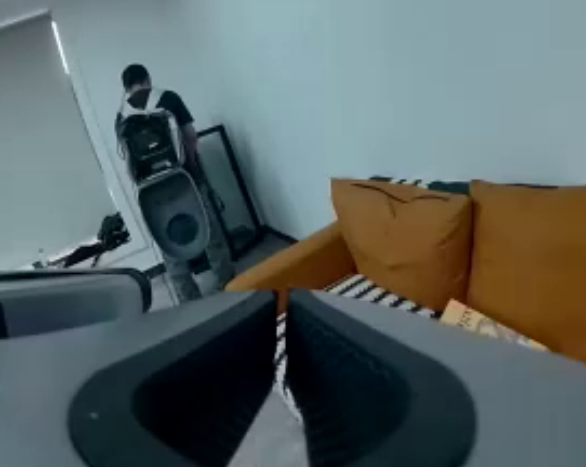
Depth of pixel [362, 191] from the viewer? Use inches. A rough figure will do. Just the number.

43

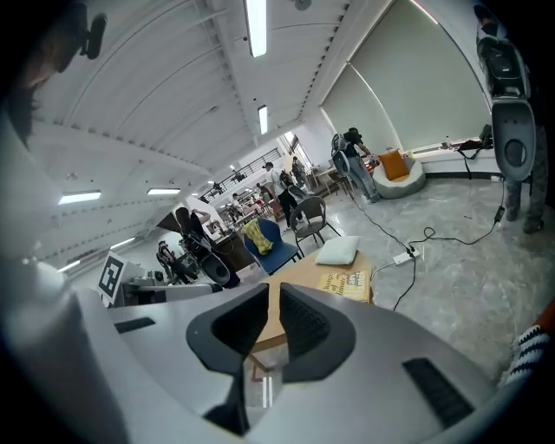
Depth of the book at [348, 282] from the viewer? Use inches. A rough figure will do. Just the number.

20

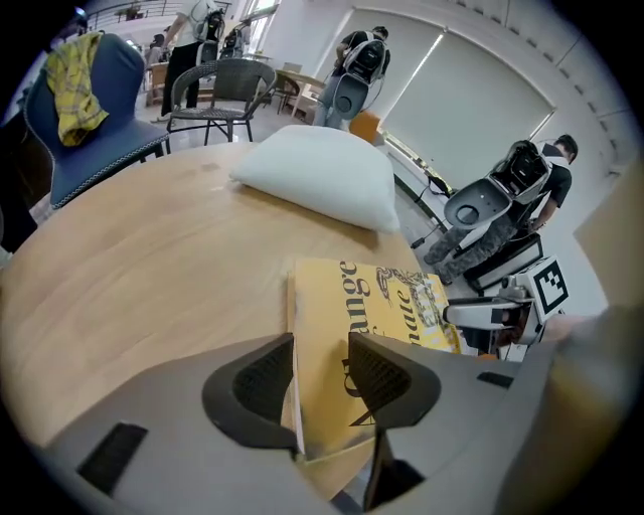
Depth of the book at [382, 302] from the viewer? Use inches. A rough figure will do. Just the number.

5

